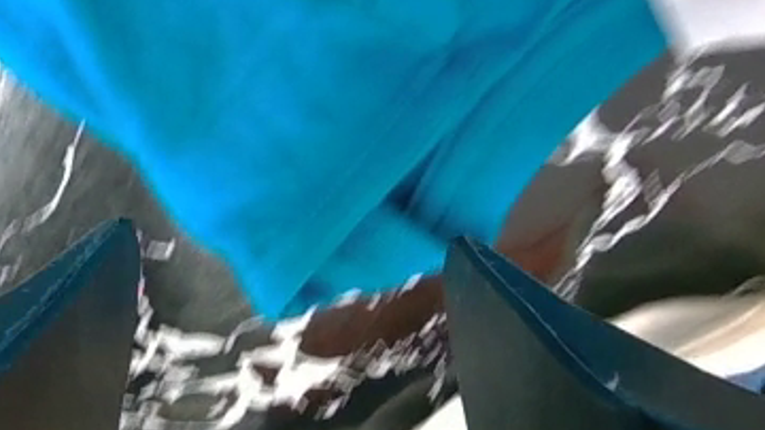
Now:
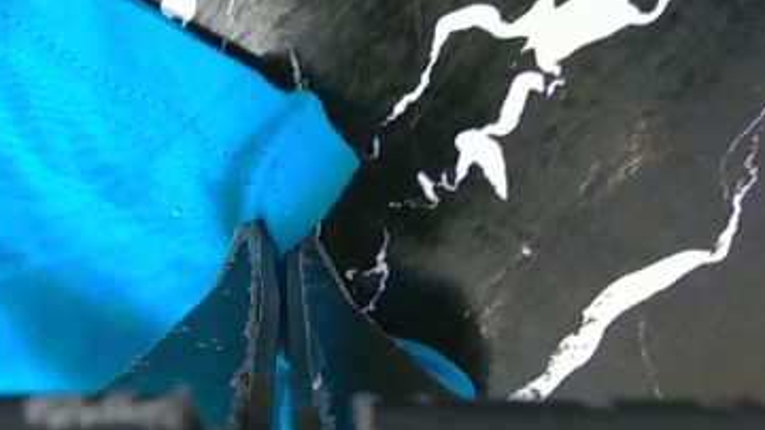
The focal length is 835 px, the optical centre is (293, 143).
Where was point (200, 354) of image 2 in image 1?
on the gripper
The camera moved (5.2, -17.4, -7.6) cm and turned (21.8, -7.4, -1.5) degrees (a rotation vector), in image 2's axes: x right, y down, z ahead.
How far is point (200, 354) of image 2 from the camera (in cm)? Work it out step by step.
Match in image 1: it moves with the camera, so can't triangulate
Depth ~ 8.9 cm
